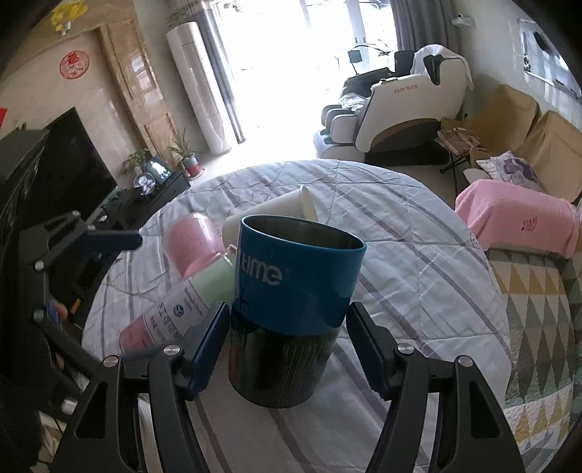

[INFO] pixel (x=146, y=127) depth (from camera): 5 feet.
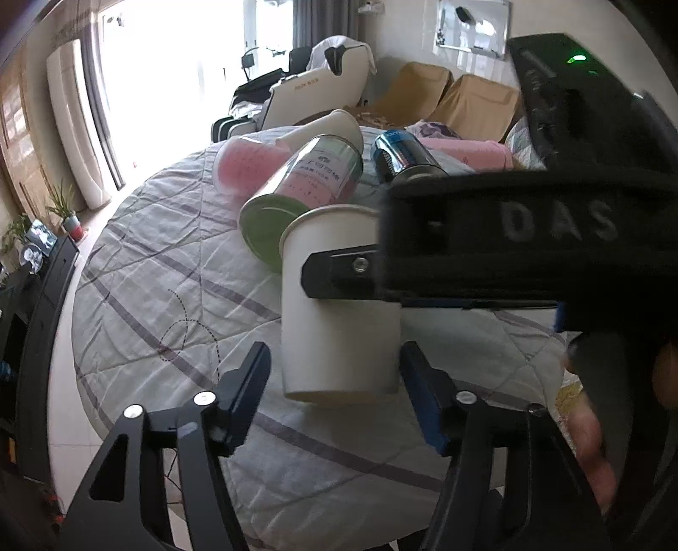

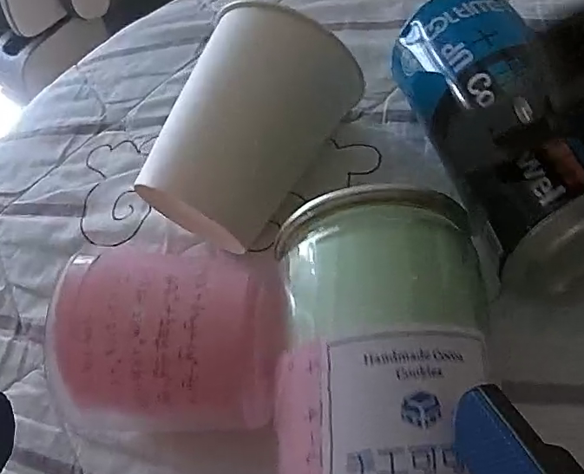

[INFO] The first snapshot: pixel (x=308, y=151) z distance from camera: 6 feet.
